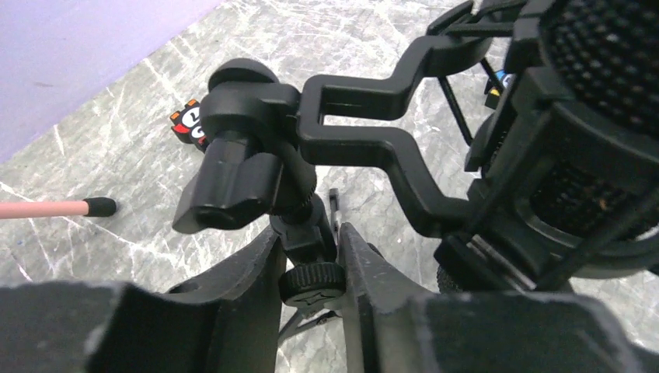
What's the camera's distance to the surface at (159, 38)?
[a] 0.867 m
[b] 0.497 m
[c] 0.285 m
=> [b] 0.497 m
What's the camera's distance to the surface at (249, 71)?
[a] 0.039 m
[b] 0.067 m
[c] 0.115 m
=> [c] 0.115 m
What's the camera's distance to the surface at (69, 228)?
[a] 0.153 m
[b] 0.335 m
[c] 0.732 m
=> [b] 0.335 m
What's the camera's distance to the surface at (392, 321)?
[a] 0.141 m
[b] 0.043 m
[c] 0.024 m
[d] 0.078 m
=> [b] 0.043 m
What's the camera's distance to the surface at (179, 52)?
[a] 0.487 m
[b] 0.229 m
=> [a] 0.487 m
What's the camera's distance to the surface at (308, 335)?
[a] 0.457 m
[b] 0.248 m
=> [b] 0.248 m
